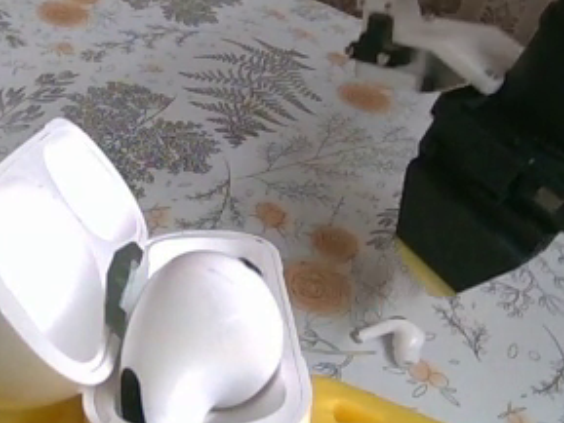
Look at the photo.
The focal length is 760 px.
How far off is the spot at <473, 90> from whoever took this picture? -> 31.8 centimetres
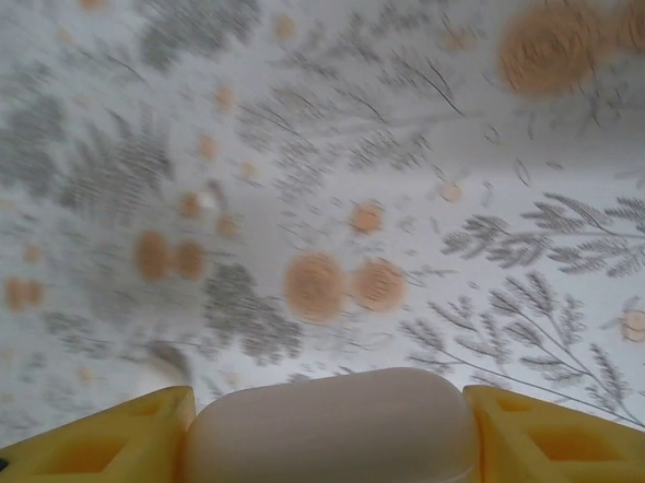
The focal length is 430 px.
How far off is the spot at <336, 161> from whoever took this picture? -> 25.1 centimetres
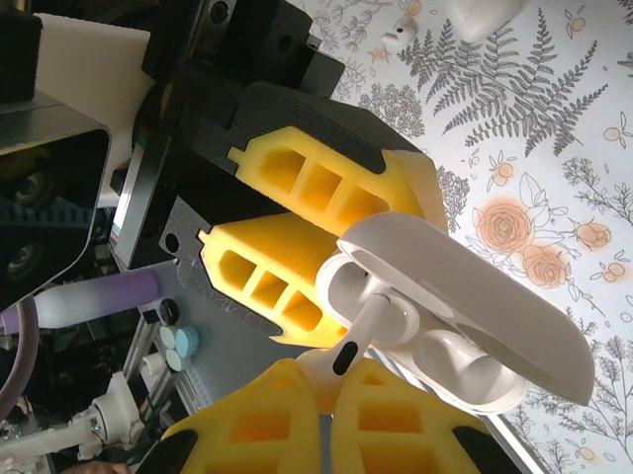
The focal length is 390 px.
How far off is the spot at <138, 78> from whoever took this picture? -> 10.8 centimetres
